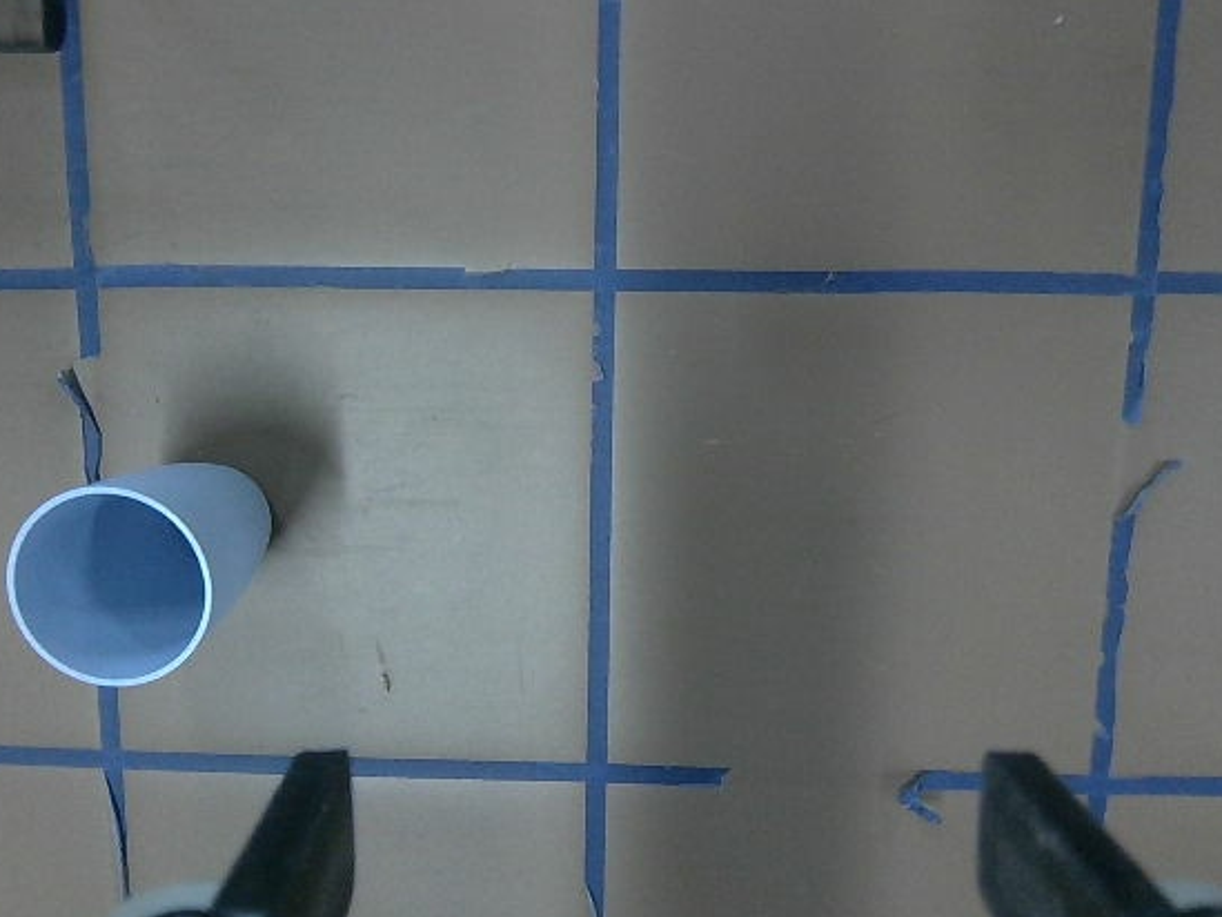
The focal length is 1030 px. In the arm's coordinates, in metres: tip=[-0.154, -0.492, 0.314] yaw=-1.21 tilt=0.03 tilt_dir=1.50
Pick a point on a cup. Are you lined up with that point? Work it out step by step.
Cup: at (130, 564)
Where the gripper would land: (632, 462)
Error right in the image ≈ -0.225 m
Error up in the image ≈ -0.038 m
Image right, in the arm's axes = (cos(yaw), sin(yaw)) = (cos(-1.21), sin(-1.21)) = (0.353, -0.936)
Image up, in the arm's axes = (-sin(yaw), cos(yaw)) = (0.936, 0.353)
Move = error right × image right + error up × image up = -0.225 × (0.353, -0.936) + (-0.038) × (0.936, 0.353) = (-0.115, 0.197) m
Target = tip + move = (-0.154, -0.492) + (-0.115, 0.197) = (-0.269, -0.295) m
Length of the move = √((-0.115)² + 0.197²) = 0.228 m
Lined up (within 0.02 m)? 0.228 ≥ 0.02, so no
